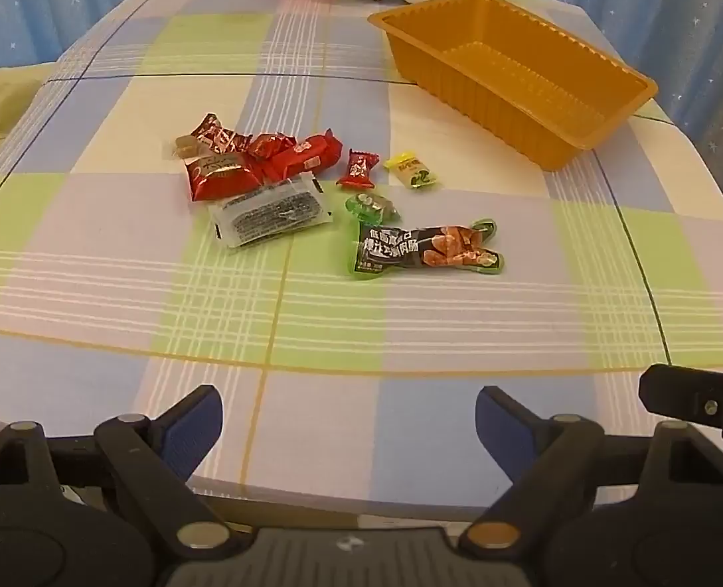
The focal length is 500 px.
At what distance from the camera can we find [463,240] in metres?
0.35

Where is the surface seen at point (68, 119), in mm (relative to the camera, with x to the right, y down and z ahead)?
(-315, -185, 441)

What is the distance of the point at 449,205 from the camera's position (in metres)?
0.40

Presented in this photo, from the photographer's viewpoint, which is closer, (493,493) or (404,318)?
(493,493)

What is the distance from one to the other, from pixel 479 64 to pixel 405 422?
0.45 metres

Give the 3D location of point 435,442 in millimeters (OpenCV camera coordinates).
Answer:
(44, 88, 282)

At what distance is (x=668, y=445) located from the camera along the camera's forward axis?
3.09 inches

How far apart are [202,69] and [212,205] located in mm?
249

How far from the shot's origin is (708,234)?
41.0 centimetres

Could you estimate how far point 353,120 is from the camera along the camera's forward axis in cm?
46.1

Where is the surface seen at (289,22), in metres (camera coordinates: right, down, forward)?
(-0.095, -0.362, 0.588)

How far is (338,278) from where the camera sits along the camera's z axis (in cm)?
34.6

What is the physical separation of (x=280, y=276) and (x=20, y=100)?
96.9 centimetres

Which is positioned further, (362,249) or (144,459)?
(362,249)

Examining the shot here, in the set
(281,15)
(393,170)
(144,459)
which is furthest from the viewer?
(281,15)

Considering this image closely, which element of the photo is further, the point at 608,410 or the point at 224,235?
the point at 224,235

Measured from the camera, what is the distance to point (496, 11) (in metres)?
0.54

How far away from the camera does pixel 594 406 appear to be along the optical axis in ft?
0.98

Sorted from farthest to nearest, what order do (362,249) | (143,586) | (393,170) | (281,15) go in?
(281,15) > (393,170) > (362,249) > (143,586)

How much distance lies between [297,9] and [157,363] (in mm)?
550

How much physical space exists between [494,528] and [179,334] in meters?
0.28

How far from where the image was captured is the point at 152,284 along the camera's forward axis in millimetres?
331

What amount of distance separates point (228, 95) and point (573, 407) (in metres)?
0.43
